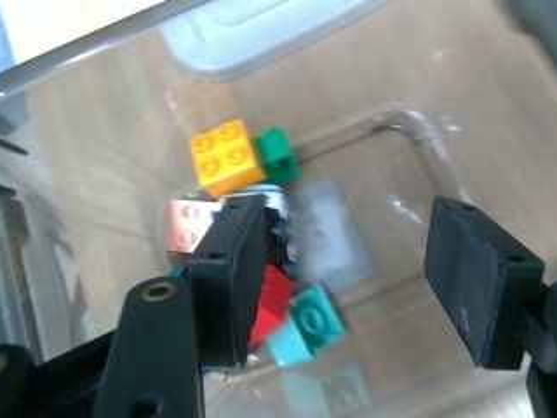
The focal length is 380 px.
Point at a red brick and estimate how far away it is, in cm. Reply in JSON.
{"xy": [274, 302], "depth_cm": 19.6}
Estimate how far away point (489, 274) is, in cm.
7.5
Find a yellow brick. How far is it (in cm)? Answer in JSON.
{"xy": [221, 155], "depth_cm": 20.5}
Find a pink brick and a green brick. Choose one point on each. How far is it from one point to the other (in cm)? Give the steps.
Pink brick: pixel (185, 225), depth: about 22.9 cm
Green brick: pixel (277, 155), depth: about 22.2 cm
Difference across the image: about 7.0 cm
Depth difference = 22.9 - 22.2 = 0.7 cm
Straight-line distance = sqrt(difference across the image^2 + depth difference^2) = sqrt(7.0^2 + 0.7^2) = 7.0 cm
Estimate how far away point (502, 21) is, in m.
0.271
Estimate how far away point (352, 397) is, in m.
0.223
